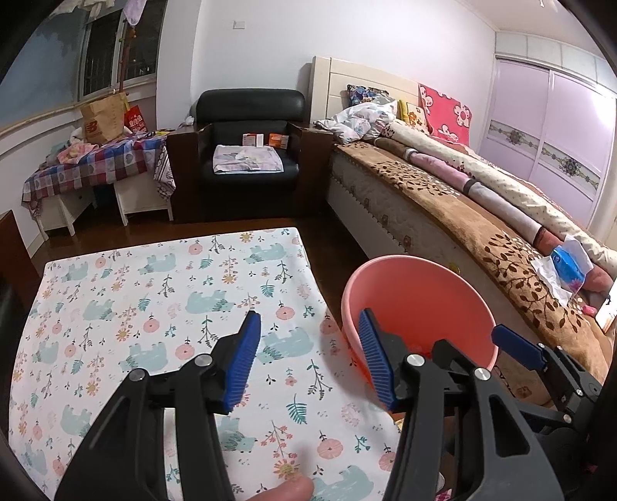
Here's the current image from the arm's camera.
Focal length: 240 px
From the lens, pixel x=365, y=213 is about 101.9 centimetres away.
The segment joining pixel x=188, y=365 and pixel x=373, y=397 has a length of 19.2 centimetres.
Seen from the camera, pixel x=248, y=138 lies at a depth of 136.1 centimetres.
